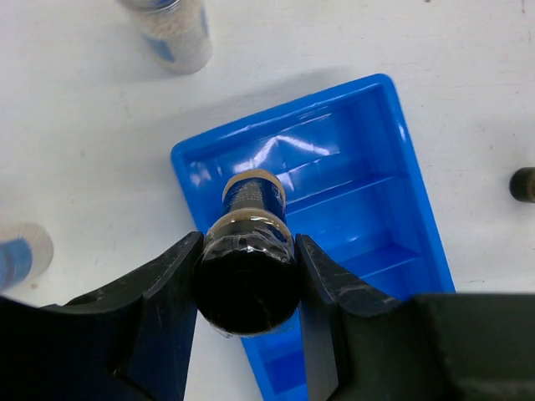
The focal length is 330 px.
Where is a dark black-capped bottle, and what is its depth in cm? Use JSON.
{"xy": [246, 279], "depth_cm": 11.1}
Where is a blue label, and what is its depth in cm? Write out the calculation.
Position in the image: (15, 252)
Edge pixels: (16, 240), (16, 283)
Apparent size = 283 - 240 = 43 px
Physical size: about 3.9 cm
Depth = focal length * physical size / apparent size = 330 * 3.9 / 43 = 29.9 cm
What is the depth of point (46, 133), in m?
0.340
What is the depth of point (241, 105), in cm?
35.2
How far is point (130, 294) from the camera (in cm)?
7.9
